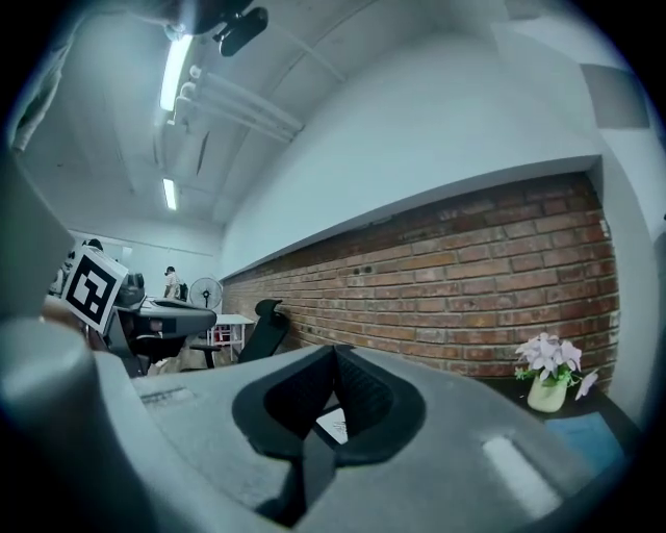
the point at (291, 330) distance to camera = 1144mm
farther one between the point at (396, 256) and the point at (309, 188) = the point at (309, 188)
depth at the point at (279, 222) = 1280mm
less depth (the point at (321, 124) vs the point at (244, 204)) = the point at (321, 124)
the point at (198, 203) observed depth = 2949mm
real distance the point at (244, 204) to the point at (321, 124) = 2203mm
